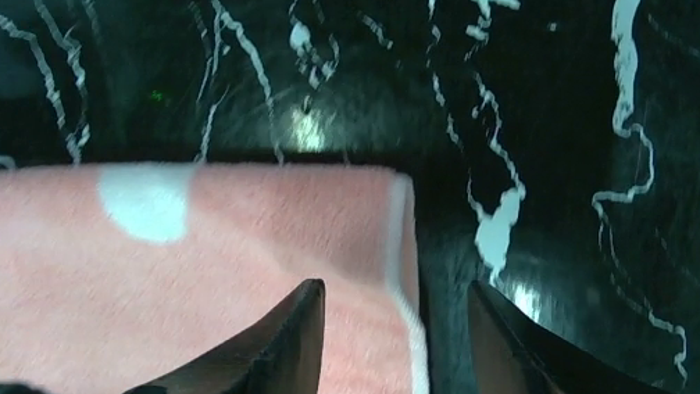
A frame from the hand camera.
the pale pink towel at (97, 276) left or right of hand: Left
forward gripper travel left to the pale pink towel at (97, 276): 0.028 metres
